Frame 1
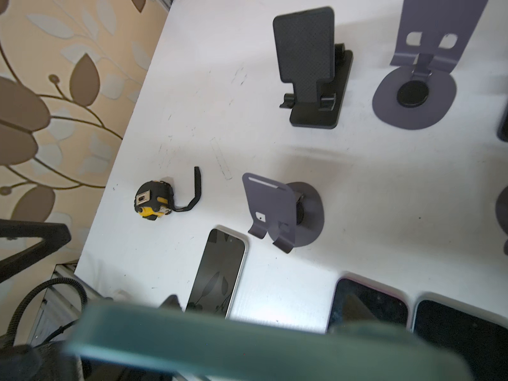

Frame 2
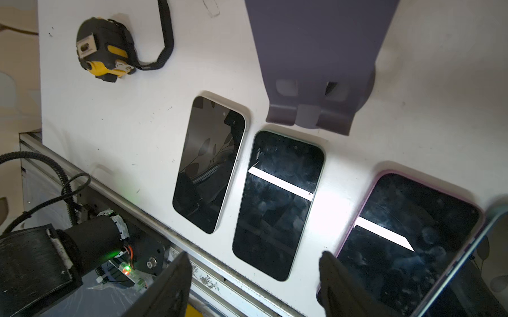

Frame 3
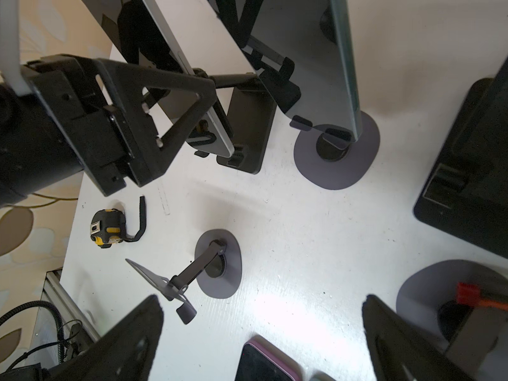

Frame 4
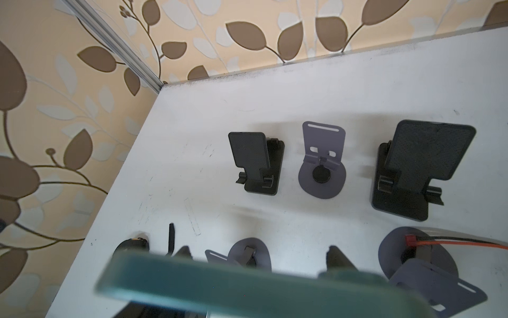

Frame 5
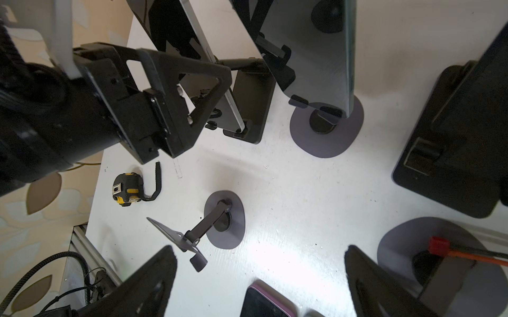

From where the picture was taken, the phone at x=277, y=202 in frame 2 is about 19.7 cm away.
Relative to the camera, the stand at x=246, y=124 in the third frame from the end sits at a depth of 27.7 cm.
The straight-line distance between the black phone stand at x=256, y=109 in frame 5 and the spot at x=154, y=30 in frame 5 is 14.4 cm.
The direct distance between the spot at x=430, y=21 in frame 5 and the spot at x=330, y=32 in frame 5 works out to 18.5 cm.
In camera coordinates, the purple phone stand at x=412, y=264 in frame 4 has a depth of 18.7 cm.
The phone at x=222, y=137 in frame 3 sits 20.1 cm from the camera.
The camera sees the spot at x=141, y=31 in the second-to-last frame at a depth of 54.0 cm.
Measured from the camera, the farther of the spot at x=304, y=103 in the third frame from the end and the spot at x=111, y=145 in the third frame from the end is the spot at x=304, y=103 in the third frame from the end.
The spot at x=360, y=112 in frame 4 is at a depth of 37.1 cm.
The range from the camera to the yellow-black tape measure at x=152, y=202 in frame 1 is 38.2 cm.
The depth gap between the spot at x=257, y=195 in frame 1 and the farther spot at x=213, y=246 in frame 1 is 11.1 cm.
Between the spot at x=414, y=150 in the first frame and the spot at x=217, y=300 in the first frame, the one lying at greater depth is the spot at x=217, y=300 in the first frame.
